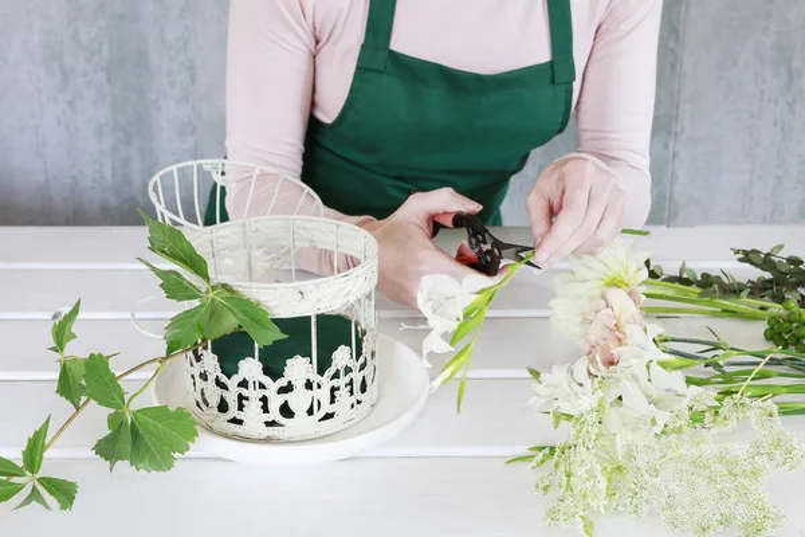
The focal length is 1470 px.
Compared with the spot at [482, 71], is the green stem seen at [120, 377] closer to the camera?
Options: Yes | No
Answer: Yes
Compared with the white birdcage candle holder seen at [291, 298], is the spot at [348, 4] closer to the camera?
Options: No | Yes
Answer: No
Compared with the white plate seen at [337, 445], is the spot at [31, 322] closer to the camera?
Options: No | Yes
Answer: No
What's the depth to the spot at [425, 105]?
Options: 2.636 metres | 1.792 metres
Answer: 1.792 metres
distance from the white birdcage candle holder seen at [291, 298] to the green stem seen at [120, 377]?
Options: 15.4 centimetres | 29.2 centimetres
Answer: 15.4 centimetres
